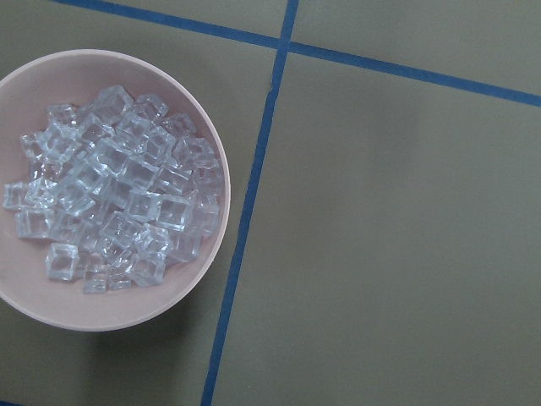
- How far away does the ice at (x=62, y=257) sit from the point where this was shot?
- 33.1 centimeters.
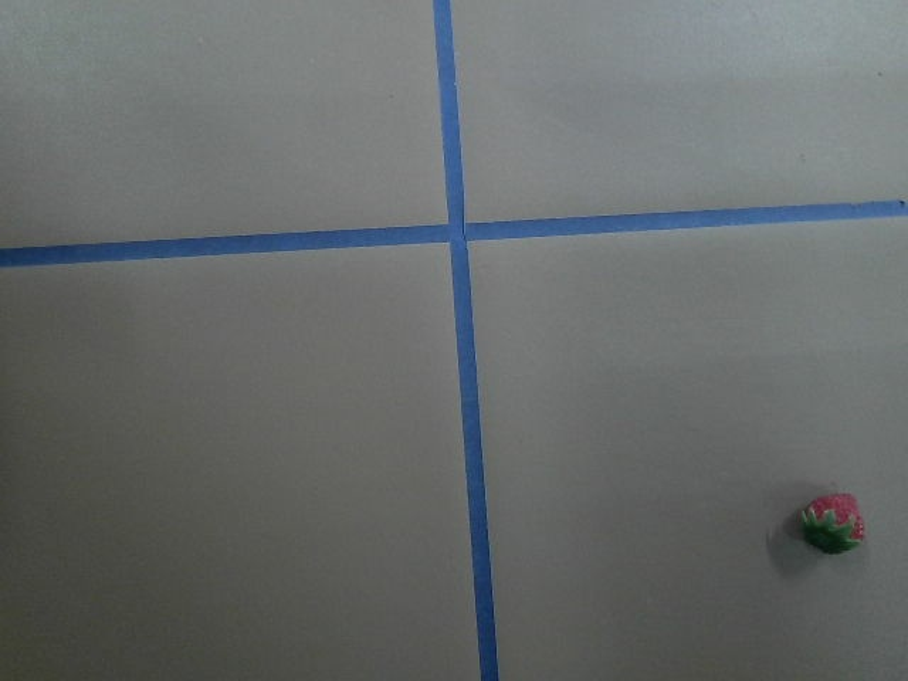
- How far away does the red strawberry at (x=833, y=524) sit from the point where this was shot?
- 34.9 centimeters.
